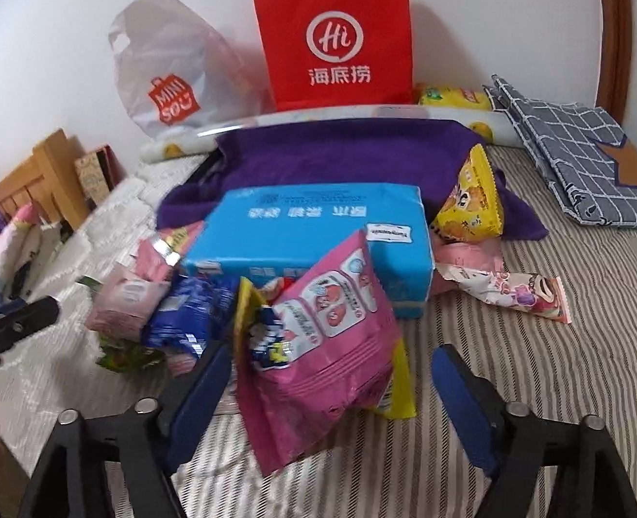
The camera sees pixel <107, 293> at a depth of 0.17 metres.
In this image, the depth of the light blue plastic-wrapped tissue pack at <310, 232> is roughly 0.18 metres.
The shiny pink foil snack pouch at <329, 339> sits 0.12 metres from the camera.
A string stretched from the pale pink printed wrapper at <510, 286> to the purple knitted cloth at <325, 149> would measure 0.29 metres.
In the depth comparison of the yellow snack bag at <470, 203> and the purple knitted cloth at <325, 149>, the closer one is the yellow snack bag.
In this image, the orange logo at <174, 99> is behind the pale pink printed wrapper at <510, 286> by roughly 0.25 metres.
